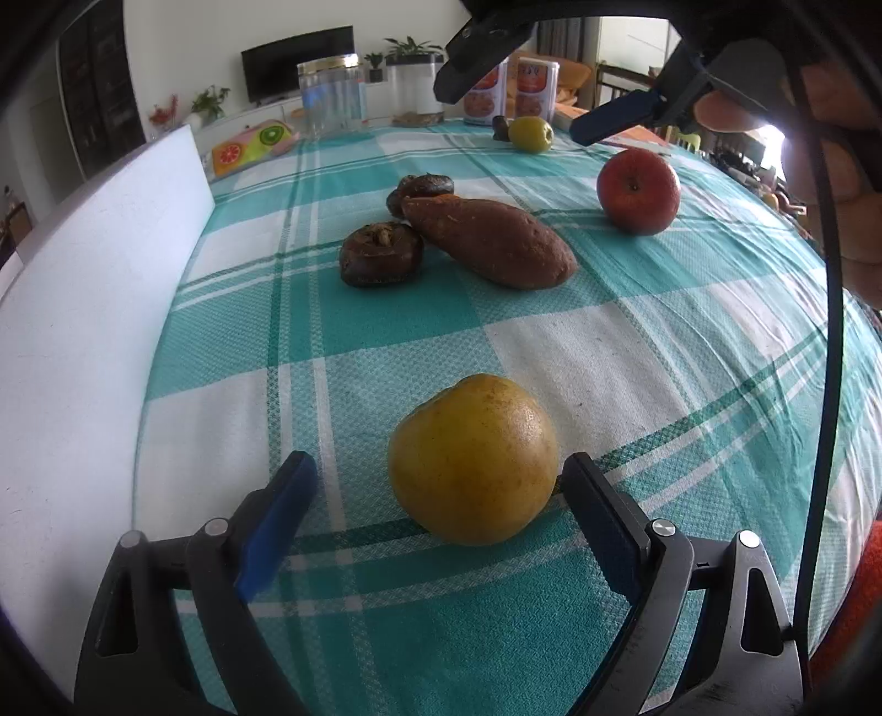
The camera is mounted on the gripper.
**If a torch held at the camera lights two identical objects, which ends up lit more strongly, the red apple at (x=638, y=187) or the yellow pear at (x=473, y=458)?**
The yellow pear

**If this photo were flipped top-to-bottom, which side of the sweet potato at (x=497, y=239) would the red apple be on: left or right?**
Right

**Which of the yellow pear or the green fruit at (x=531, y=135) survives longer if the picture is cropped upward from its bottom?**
The green fruit

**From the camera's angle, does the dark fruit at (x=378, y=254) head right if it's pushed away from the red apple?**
No

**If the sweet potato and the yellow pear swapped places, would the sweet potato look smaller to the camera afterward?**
No

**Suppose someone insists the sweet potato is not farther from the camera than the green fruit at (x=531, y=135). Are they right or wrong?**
Right

